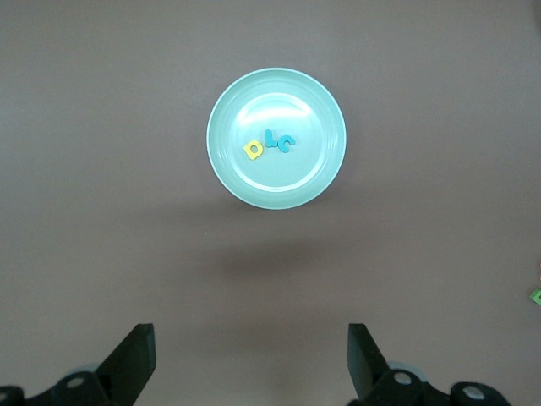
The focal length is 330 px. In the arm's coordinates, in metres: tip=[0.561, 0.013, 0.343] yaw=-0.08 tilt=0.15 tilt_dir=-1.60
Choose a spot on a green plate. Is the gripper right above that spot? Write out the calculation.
Green plate: pixel (276, 128)
Where the gripper would land: (264, 196)
Error right in the image ≈ 0.022 m
Error up in the image ≈ 0.098 m
Image right, in the arm's axes = (cos(yaw), sin(yaw)) = (cos(-0.08), sin(-0.08)) = (0.997, -0.080)
Image up, in the arm's axes = (-sin(yaw), cos(yaw)) = (0.080, 0.997)
Move = error right × image right + error up × image up = 0.022 × (0.997, -0.080) + 0.098 × (0.080, 0.997) = (0.030, 0.096) m
Goal = tip + move = (0.561, 0.013) + (0.030, 0.096) = (0.591, 0.109) m
Distance to move = √(0.030² + 0.096²) = 0.101 m
Lined up (within 0.02 m)? 0.101 ≥ 0.02, so no
